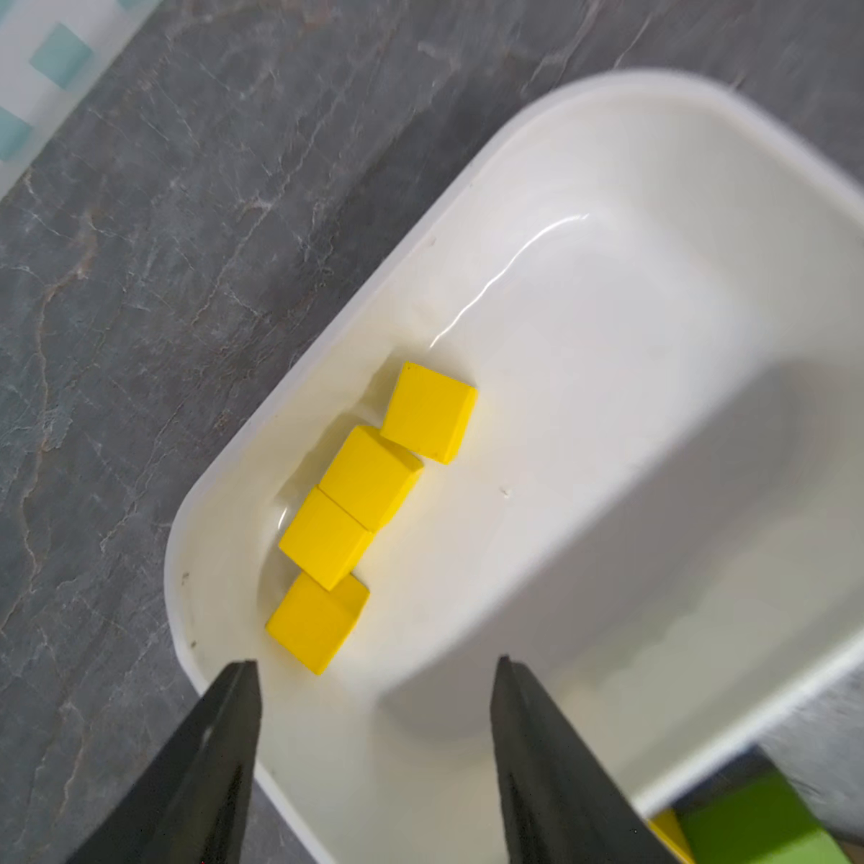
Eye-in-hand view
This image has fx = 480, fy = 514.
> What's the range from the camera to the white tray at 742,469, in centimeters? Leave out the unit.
18.4
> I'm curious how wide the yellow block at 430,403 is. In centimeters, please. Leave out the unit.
3.0
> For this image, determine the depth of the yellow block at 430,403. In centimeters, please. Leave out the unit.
18.7
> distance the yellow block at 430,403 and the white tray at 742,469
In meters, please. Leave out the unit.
0.121
